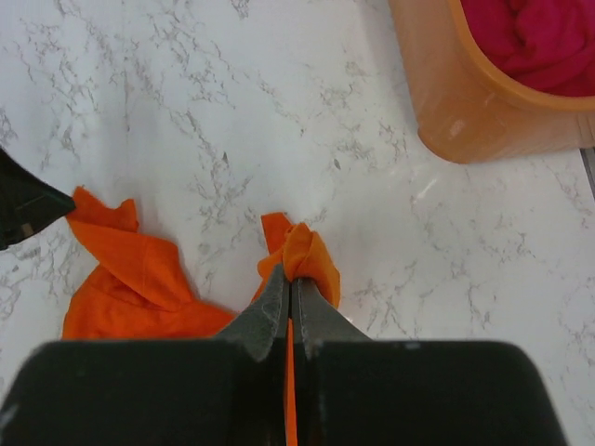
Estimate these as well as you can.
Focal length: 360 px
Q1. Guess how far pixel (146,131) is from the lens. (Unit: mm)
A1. That's 423 millimeters.

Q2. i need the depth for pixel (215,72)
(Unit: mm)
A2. Somewhere near 436 millimeters.

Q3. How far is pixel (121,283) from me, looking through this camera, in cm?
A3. 37 centimeters or so.

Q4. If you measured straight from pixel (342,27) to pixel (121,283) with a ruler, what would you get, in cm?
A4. ~39 centimeters

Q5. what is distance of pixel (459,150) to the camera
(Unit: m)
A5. Around 0.37 meters.

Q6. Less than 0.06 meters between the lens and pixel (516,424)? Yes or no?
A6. Yes

